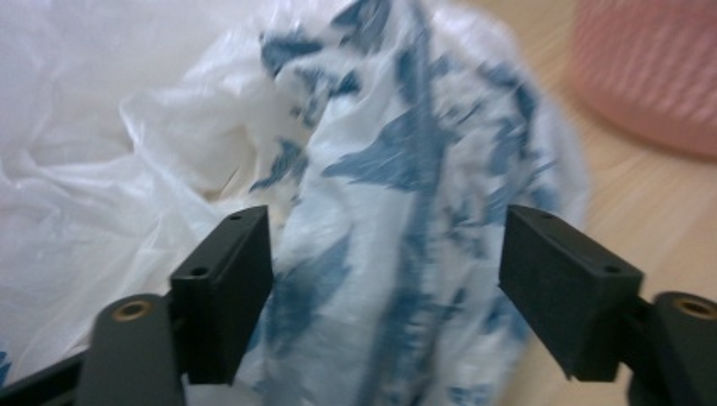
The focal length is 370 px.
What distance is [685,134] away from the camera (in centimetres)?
23.2

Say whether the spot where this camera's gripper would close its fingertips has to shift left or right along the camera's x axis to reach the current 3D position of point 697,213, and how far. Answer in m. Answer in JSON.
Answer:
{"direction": "right", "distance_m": 0.192}

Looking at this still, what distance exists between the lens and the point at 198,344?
69 mm

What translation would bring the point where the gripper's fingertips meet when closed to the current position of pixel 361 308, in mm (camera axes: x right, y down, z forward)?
(-9, 25, 1)

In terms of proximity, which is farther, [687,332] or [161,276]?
[161,276]

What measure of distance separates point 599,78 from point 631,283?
0.827 ft

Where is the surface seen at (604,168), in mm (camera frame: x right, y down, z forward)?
(167, -24, 248)

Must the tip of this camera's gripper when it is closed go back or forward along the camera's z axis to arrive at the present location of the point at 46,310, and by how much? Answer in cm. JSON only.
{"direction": "forward", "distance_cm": 10.3}

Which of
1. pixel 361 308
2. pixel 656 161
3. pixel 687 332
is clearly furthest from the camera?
pixel 656 161

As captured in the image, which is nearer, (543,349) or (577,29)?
(543,349)

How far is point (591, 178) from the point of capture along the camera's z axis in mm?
243

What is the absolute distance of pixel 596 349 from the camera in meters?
0.070

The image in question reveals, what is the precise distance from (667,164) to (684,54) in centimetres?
7.2

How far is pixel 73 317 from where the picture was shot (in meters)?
0.212

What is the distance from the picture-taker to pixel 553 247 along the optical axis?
0.255 feet

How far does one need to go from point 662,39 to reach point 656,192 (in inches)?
3.57

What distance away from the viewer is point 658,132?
0.242 metres

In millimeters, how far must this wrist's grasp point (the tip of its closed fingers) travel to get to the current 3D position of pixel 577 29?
257

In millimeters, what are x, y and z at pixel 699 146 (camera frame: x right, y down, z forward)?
(219, -37, 234)

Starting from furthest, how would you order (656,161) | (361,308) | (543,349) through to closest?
(656,161) → (543,349) → (361,308)

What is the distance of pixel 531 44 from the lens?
1.192 feet

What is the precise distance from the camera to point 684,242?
0.206 meters

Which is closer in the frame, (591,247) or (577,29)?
(591,247)

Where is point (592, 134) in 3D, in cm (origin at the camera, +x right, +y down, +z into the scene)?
(17.3, -5.1, 27.0)

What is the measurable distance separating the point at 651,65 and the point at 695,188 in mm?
82

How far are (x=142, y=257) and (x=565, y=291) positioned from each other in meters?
0.238

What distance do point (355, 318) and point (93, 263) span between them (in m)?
0.208
